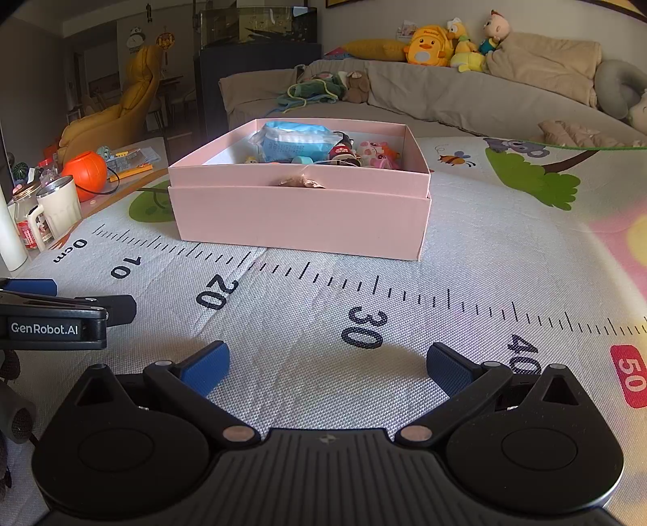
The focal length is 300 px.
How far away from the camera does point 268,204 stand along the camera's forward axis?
8.13 inches

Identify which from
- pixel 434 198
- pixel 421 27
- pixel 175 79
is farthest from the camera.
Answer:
pixel 175 79

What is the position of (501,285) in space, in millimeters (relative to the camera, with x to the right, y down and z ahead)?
(131, 8, 201)

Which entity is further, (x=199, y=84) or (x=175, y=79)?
(x=175, y=79)

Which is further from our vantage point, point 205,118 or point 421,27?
point 205,118

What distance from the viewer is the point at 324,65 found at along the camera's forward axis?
5.450 feet

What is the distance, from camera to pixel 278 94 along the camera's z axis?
1797 millimetres

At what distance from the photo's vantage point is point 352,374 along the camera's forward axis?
5.77 inches

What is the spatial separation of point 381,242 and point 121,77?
19.007 feet

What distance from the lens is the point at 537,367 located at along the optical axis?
0.142 meters

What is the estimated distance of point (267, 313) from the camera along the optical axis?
17.9cm

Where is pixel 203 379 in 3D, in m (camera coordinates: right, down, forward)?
(-0.048, 0.040, 0.104)

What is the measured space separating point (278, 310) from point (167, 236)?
5.82 inches

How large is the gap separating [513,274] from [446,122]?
46.08 inches

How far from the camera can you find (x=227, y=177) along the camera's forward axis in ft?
0.656

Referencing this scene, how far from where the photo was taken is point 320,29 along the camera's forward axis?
74.34 inches

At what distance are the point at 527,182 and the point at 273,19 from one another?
2496 mm
